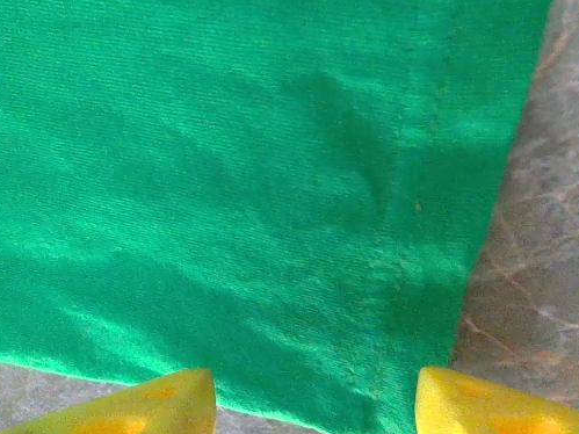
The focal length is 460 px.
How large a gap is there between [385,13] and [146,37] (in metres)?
0.045

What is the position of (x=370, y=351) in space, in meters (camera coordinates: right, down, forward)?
(0.018, 0.030, 0.101)

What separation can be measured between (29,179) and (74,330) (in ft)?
0.139

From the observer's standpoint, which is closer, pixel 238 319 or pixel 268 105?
pixel 268 105

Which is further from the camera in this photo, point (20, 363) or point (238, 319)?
point (20, 363)

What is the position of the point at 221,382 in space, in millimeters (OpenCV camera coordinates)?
(-17, 42, 116)

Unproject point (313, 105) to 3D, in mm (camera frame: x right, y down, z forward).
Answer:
(5, -21, 83)

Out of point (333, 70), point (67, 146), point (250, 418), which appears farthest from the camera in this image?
point (250, 418)

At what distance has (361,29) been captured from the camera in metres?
0.076

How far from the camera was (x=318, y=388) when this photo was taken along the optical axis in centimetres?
10.8

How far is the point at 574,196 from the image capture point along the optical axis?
78mm

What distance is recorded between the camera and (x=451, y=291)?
0.091 meters

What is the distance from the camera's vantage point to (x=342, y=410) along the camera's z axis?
10.9 centimetres

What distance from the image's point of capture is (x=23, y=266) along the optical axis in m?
0.122

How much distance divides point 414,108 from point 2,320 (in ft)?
0.413

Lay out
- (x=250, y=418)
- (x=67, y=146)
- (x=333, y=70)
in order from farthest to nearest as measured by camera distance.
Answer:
(x=250, y=418)
(x=67, y=146)
(x=333, y=70)

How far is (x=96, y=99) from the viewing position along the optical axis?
96 mm

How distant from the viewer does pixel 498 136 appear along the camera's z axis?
0.077 meters

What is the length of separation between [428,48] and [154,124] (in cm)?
5.5

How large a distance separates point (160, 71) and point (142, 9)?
11 mm

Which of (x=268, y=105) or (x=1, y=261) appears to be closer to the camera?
(x=268, y=105)

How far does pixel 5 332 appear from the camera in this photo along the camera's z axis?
134mm

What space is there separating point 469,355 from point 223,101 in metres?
0.074
